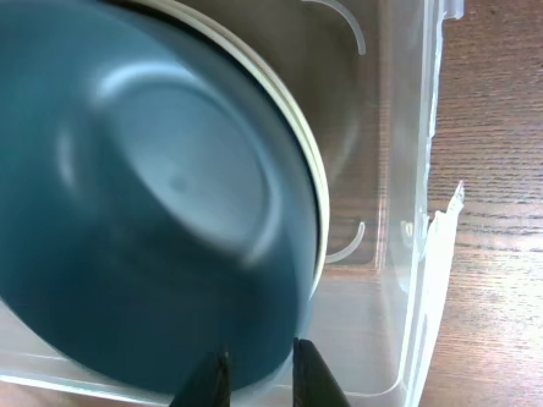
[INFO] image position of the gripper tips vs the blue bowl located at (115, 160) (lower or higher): lower
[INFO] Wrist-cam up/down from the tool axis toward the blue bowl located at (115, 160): up
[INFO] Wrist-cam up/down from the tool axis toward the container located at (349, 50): up
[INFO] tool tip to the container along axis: 5.2 inches
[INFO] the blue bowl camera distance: 7.9 inches
